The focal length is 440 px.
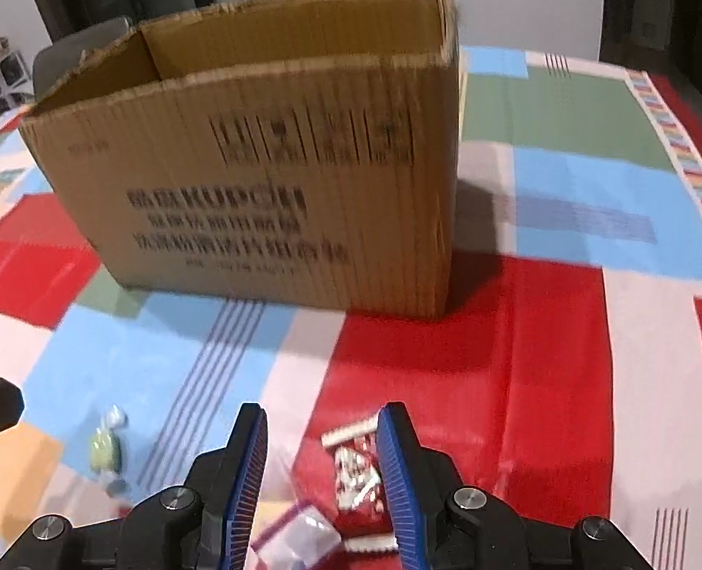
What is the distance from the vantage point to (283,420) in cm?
22.0

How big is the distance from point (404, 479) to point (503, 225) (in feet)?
0.806

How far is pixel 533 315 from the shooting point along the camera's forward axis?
24.3cm

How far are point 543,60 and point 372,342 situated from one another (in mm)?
484

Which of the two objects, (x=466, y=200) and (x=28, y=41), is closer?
(x=466, y=200)

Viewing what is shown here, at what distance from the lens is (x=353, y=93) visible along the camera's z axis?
14.6 cm

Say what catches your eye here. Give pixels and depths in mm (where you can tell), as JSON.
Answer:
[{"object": "red-and-white candy packet", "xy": [354, 471], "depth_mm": 180}, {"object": "cardboard box", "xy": [272, 176], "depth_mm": 185}, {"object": "clear wrapper", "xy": [298, 543]}, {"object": "green candy", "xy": [108, 448], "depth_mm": 206}]

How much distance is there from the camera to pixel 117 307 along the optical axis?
29.0cm

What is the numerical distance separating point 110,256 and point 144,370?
0.083 m

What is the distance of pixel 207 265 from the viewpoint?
0.819ft

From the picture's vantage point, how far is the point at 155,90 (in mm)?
158

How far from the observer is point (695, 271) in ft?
0.801

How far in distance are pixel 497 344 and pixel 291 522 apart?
142 mm

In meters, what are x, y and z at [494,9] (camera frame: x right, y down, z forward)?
(0.444, -0.825, 1.086)

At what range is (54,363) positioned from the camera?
261 mm

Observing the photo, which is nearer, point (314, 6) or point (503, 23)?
point (314, 6)

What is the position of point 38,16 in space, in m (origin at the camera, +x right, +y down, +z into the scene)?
(-1.383, -1.245, 1.334)

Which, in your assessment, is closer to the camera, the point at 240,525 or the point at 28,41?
the point at 240,525
